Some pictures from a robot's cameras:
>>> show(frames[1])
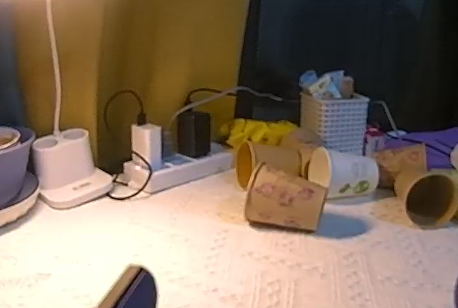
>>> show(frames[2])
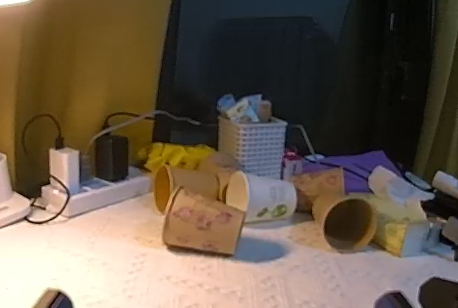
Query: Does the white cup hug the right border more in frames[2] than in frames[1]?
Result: No.
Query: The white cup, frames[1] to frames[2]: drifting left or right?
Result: Left.
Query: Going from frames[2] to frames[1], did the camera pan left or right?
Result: Left.
